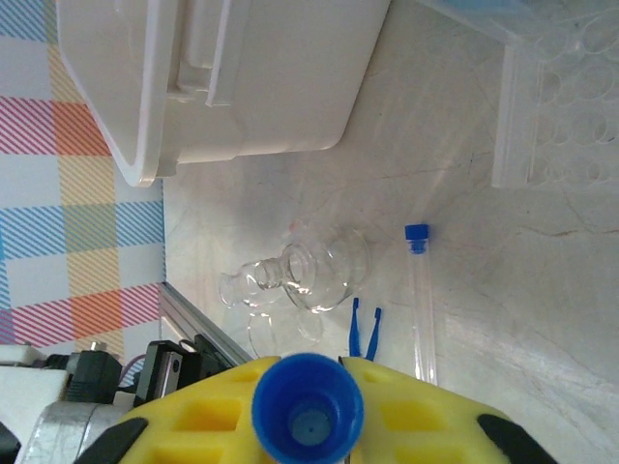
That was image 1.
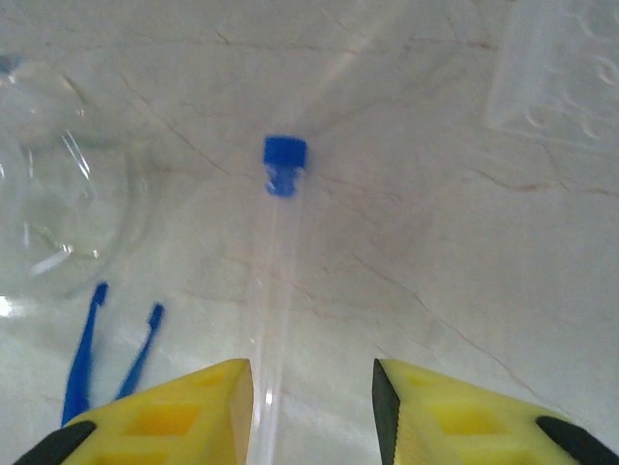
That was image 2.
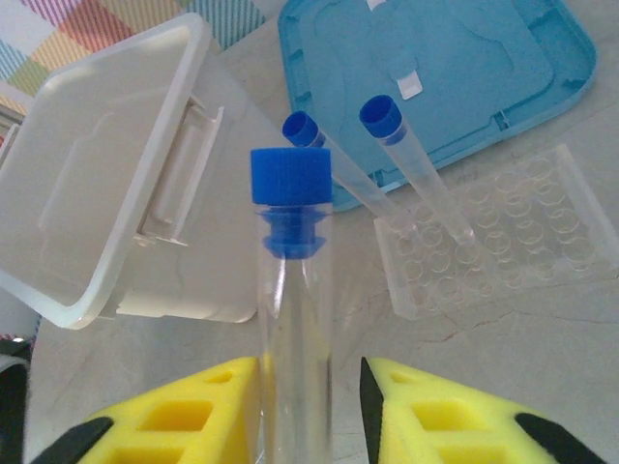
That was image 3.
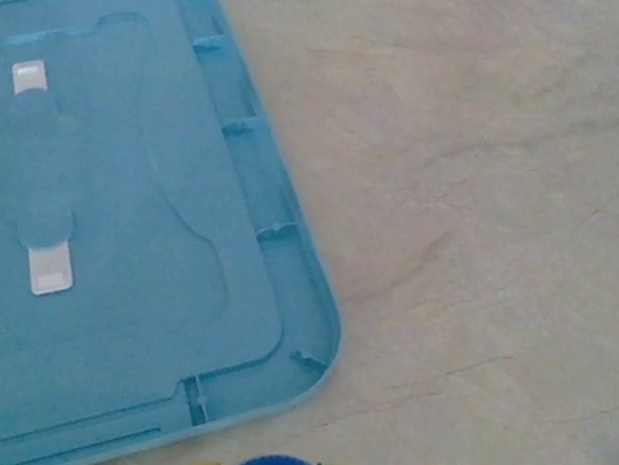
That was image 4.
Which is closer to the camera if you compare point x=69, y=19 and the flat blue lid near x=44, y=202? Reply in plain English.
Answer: For point x=69, y=19 versus the flat blue lid near x=44, y=202, closer to the camera is the flat blue lid near x=44, y=202.
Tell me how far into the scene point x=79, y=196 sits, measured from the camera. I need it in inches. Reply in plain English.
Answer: The z-distance from the camera to point x=79, y=196 is 12.3 inches.
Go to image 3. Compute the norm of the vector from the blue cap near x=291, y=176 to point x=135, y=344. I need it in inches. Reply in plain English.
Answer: In the real scene, the blue cap near x=291, y=176 and point x=135, y=344 are separated by 18.6 inches, point to point.
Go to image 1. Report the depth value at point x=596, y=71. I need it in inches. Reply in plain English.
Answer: Relative to the camera, point x=596, y=71 sits at a depth of 7.2 inches.
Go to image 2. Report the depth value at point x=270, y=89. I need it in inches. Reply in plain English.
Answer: The z-distance from the camera to point x=270, y=89 is 5.9 inches.
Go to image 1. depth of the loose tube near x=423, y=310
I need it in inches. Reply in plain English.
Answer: Seen from the camera, the loose tube near x=423, y=310 lies at a depth of 11.0 inches.
